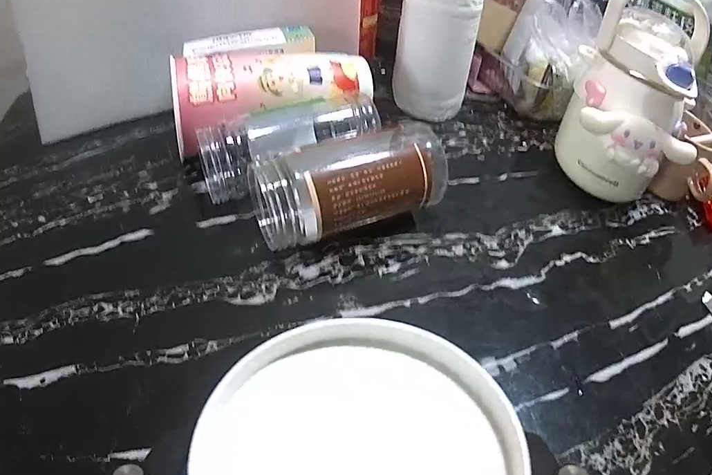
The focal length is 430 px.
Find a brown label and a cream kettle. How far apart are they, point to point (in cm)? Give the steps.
Brown label: at (392, 185), depth: about 25.5 cm
Cream kettle: at (626, 107), depth: about 25.2 cm
Difference across the image: about 19.4 cm
Depth difference = 25.5 - 25.2 = 0.3 cm
Total distance = sqrt(difference across the image^2 + depth difference^2) = sqrt(19.4^2 + 0.3^2) = 19.4 cm
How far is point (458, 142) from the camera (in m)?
0.37
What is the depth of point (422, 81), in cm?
36.5
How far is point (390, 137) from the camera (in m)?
0.26
